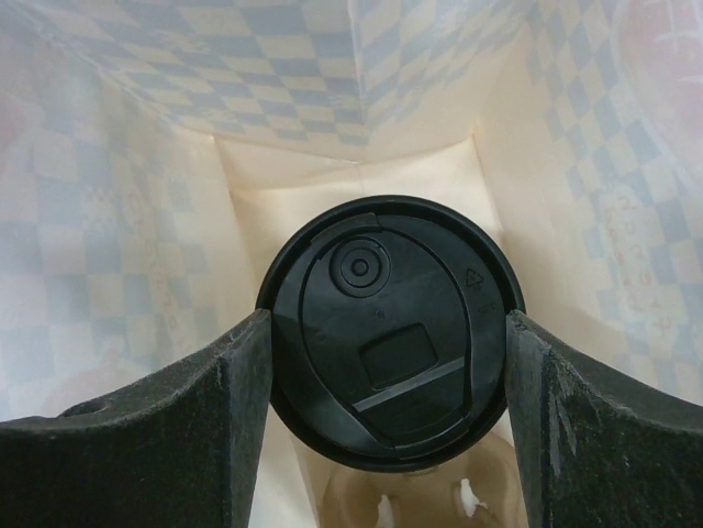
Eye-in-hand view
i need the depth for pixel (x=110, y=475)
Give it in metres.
~0.064 metres
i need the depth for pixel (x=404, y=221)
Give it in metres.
~0.139 metres
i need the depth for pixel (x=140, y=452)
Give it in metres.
~0.071 metres
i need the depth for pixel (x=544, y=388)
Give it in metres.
~0.103 metres
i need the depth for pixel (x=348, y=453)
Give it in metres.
~0.144 metres
